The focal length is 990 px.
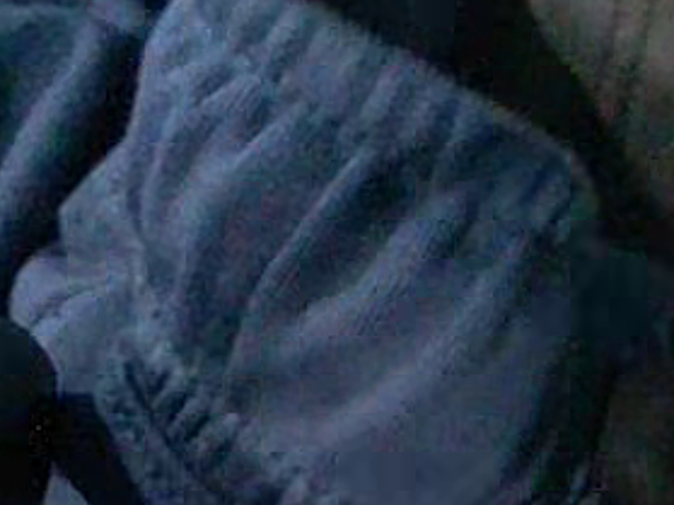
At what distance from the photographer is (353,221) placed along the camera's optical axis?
0.287 ft

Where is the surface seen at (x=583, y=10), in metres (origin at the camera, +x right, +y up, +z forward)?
(0.032, 0.031, 0.132)

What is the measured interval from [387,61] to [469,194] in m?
0.013

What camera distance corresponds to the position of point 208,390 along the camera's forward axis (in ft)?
0.301

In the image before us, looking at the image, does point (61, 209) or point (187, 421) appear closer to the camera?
point (187, 421)

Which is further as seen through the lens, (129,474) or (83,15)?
(83,15)

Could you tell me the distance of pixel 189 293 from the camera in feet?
0.303

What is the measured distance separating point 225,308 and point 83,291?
2.6 cm

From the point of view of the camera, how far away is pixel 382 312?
8.7 centimetres

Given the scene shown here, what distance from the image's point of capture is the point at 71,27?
136mm

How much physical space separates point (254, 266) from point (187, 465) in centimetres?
2.0

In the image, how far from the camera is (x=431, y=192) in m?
0.086

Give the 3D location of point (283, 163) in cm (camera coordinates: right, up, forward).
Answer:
(-0.5, 0.8, 8.9)

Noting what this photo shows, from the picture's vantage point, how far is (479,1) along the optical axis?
131 mm

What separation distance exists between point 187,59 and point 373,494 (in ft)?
0.150

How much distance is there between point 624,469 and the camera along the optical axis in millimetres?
87

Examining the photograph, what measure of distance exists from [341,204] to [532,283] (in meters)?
0.018

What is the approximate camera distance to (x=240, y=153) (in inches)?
3.56

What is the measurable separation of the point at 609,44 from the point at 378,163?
55mm

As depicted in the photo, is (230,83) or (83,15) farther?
(83,15)

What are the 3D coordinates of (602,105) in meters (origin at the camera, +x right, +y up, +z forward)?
(0.032, 0.018, 0.124)
